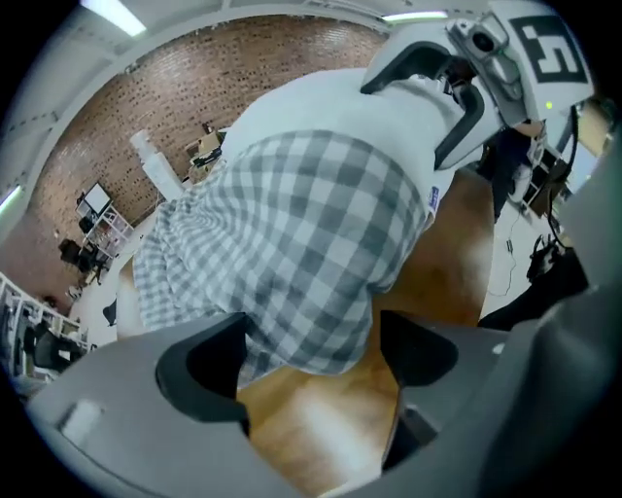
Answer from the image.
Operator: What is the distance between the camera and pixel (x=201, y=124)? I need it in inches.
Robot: About 65.6 inches.
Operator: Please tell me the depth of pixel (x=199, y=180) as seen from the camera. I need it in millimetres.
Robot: Its depth is about 1939 millimetres.
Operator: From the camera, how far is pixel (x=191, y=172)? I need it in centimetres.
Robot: I'd say 180.7 centimetres.
